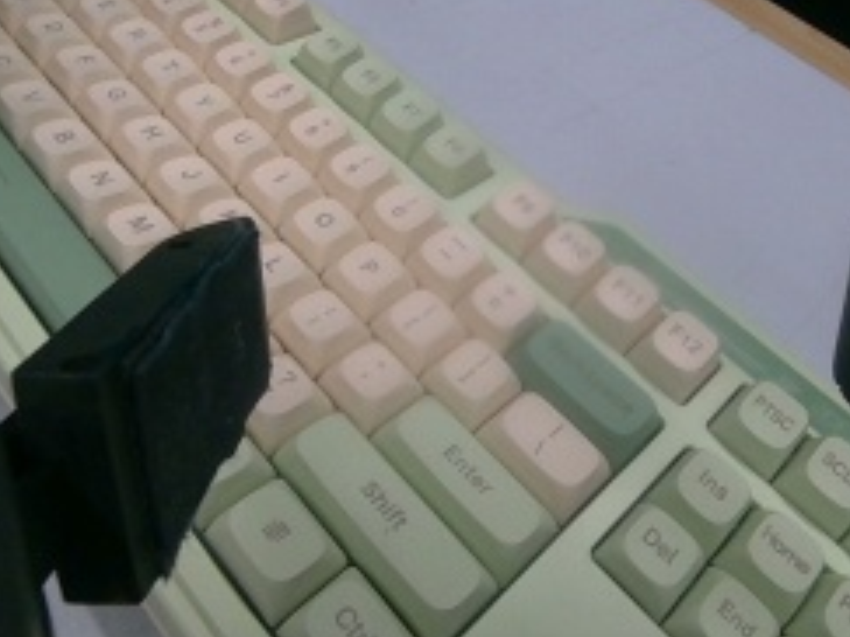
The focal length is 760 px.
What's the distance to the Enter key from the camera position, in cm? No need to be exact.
16
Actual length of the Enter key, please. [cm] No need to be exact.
4
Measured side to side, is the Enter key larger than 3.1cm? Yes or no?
no
